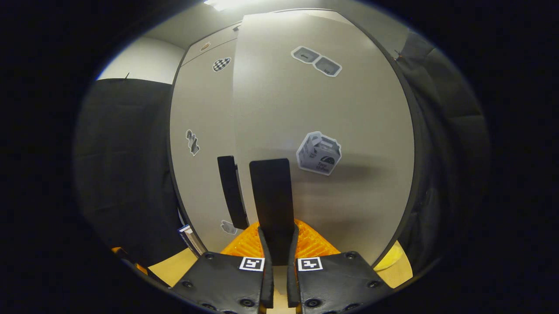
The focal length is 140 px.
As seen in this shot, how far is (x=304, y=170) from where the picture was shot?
0.149 m

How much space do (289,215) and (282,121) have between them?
0.108 metres

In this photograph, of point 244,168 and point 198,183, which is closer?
point 244,168

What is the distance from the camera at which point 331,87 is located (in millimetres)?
123

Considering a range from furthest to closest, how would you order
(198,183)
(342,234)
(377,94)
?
(198,183) > (342,234) > (377,94)

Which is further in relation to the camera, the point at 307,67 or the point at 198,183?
the point at 198,183

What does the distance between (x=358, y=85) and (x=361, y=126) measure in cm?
5.3

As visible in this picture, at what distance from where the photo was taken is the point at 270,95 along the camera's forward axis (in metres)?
0.142

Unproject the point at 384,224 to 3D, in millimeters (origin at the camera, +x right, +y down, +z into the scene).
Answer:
(145, 102, 135)

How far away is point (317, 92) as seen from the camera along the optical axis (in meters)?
0.129

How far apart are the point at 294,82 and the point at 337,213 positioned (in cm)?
17.9

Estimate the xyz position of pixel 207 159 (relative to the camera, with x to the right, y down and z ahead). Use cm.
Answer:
(-12.6, -0.2, 21.7)

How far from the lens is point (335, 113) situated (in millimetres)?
129

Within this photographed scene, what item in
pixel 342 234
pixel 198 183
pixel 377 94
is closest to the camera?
pixel 377 94

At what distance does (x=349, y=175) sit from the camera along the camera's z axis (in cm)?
13.9

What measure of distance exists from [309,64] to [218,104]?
0.156 meters

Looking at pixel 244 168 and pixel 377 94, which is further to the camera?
pixel 244 168

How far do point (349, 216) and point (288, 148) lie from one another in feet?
0.398

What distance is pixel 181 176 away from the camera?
0.255 metres

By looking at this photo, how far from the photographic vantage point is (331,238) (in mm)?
155

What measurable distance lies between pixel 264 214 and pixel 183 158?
0.760ft

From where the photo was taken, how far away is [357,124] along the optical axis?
0.126 metres

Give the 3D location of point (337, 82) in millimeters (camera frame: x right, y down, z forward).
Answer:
(62, -95, 119)
